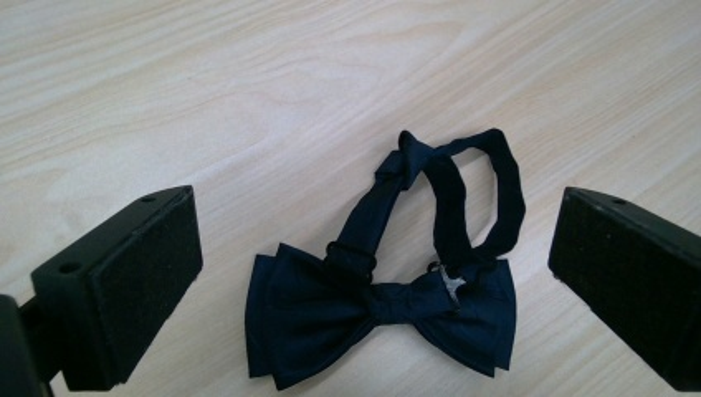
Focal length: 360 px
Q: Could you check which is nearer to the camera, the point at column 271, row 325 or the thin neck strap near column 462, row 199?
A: I'd say the point at column 271, row 325.
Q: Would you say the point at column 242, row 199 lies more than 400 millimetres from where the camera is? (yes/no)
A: no
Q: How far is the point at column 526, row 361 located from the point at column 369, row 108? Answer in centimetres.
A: Somewhere around 14.1 centimetres.
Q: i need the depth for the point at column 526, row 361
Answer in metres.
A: Roughly 0.164 metres from the viewpoint.
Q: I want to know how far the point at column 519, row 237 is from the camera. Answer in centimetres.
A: That's 17.8 centimetres.
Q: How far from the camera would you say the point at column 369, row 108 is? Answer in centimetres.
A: Around 18.2 centimetres.
